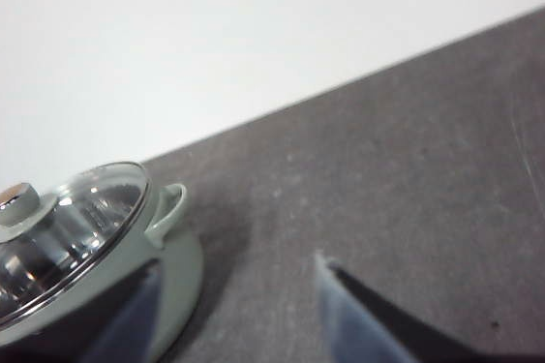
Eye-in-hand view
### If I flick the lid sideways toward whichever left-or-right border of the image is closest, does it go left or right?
Left.

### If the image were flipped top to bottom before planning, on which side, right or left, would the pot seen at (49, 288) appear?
Left.

